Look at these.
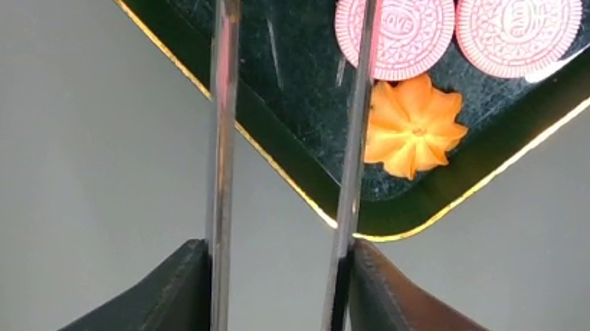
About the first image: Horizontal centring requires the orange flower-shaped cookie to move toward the left.
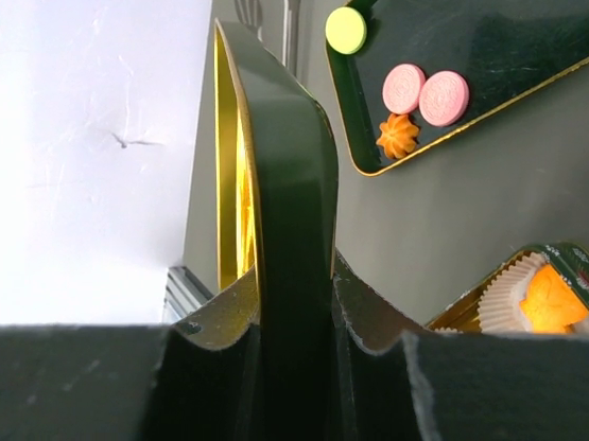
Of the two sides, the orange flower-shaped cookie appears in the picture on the right.
